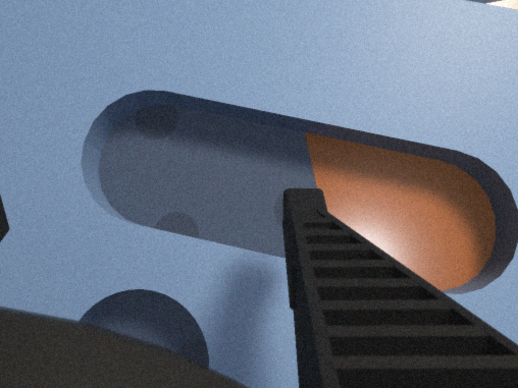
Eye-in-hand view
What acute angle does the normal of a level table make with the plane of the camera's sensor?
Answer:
83°
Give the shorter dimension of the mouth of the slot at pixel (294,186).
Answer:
3.7 cm
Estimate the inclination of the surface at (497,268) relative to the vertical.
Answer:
0°
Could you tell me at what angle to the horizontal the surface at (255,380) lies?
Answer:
0°
